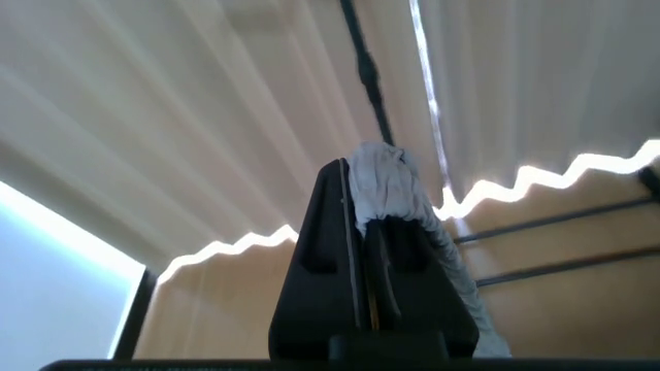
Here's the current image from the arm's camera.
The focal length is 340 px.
Estimate the camera's range to the surface at 521,158.
Answer:
1.156 metres
Depth-wise, how much farther is the surface at 66,130 than the surface at 29,76?
Answer:
0.145 metres
Is the surface at 488,82 nearer than 0.6 metres to the camera or not? Yes or no?
Answer:
no
Range to the surface at 93,289?
Answer:
1.382 metres
